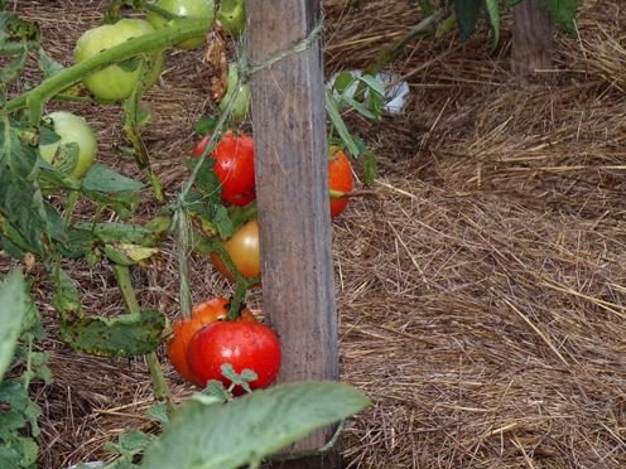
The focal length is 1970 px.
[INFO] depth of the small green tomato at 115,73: 1.49 m
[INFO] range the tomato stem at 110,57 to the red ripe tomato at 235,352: 0.25 m
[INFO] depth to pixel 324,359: 1.67 m
